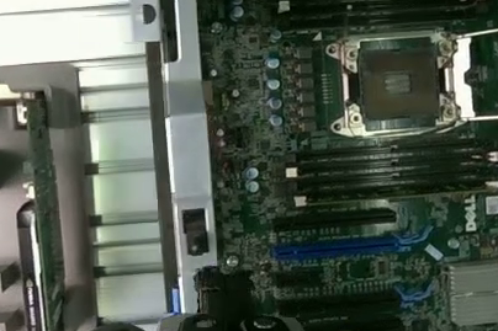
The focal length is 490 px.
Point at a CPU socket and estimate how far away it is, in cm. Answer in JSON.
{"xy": [392, 73], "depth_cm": 35.3}
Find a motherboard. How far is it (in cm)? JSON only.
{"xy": [398, 128], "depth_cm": 35.5}
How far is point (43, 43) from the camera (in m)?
0.37
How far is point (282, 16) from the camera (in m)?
0.35
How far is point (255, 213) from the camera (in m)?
0.36
